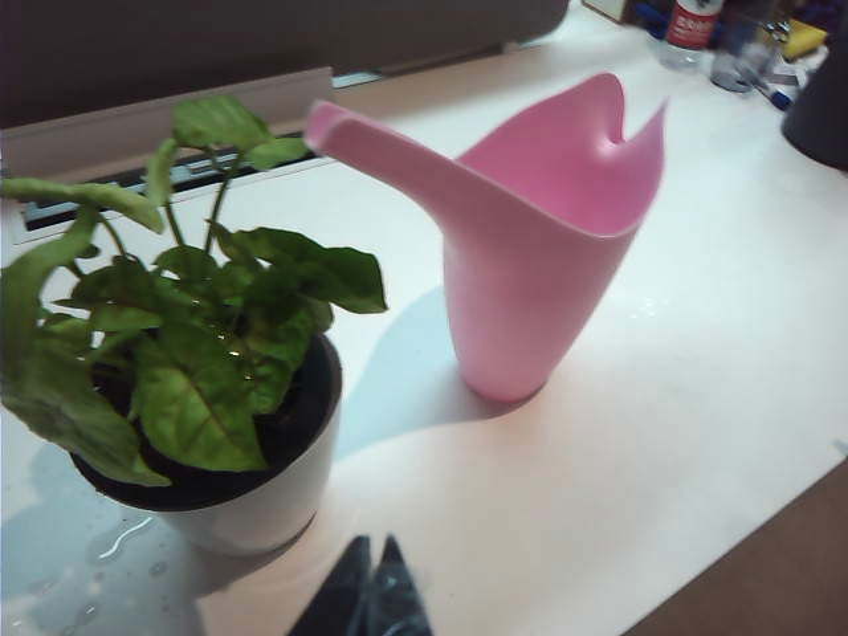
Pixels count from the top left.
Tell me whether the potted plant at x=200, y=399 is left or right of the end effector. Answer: Aligning the TCP with the potted plant at x=200, y=399 requires a shift to the left.
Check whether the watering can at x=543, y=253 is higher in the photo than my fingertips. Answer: Yes.
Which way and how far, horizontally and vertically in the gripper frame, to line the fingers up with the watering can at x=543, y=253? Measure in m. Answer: In the gripper frame, pointing the fingers straight at the watering can at x=543, y=253 calls for a shift of 0.064 m to the right and 0.044 m down.
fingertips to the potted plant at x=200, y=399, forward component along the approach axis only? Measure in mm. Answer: The gripper's remaining advance to be level with the potted plant at x=200, y=399 is 115 mm.
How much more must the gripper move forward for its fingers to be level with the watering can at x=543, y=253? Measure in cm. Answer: The watering can at x=543, y=253 lies ahead of the gripper tips, along the gripper axis, by 23.0 cm.
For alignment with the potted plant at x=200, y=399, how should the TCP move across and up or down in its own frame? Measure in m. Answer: In the tool frame, pointing the fingers straight at the potted plant at x=200, y=399 calls for a shift of 0.078 m to the left and 0.055 m down.
